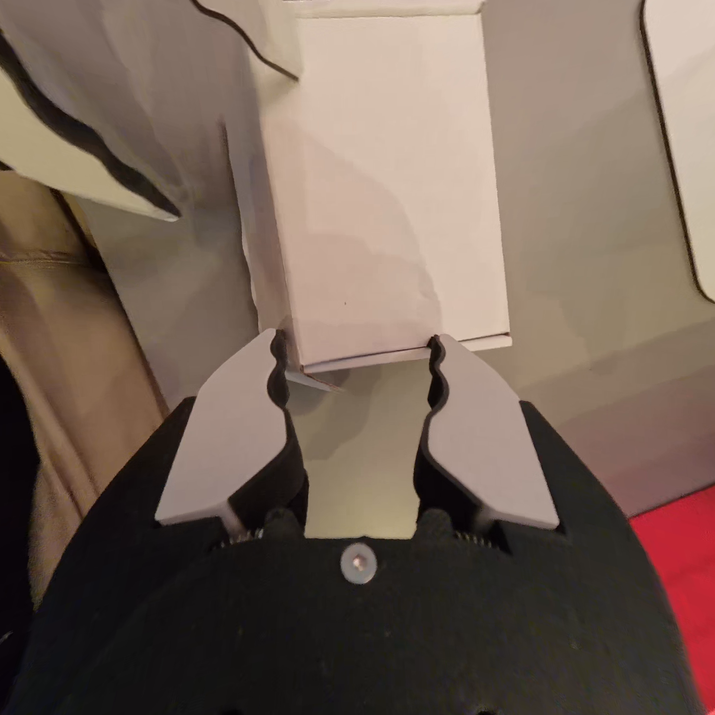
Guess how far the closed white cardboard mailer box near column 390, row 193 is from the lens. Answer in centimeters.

13.3

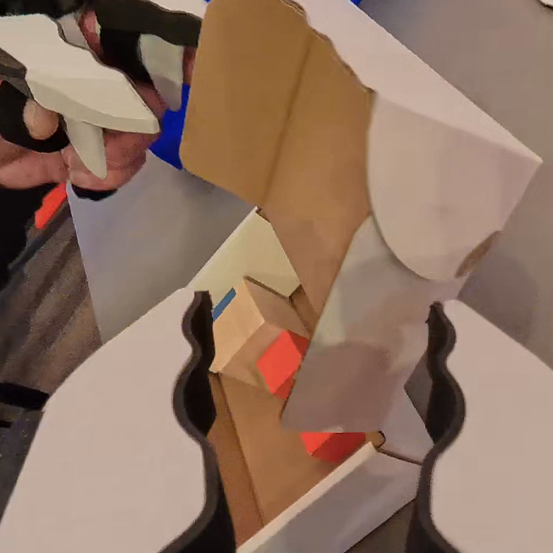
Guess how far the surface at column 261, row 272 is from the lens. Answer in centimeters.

32.0

